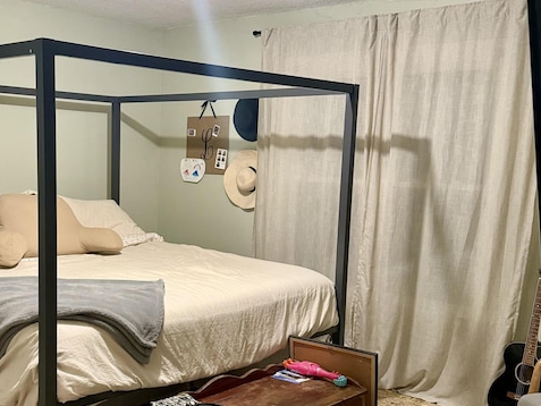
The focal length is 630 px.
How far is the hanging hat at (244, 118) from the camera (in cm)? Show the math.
Edge pixels: (249, 98), (248, 142)
Physical size ≈ 28.7 cm
Size in the image = √((249 - 248)² + (142 - 98)²) = 44 px
Distance from the camera = focal length × physical size / size in the image = 630 × 28.7 / 44 = 410.9 cm
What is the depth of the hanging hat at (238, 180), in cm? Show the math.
Edge pixels: (245, 150), (243, 210)
Physical size ≈ 40.2 cm
Size in the image = √((245 - 243)² + (210 - 150)²) = 60 px
Distance from the camera = focal length × physical size / size in the image = 630 × 40.2 / 60 = 422.1 cm
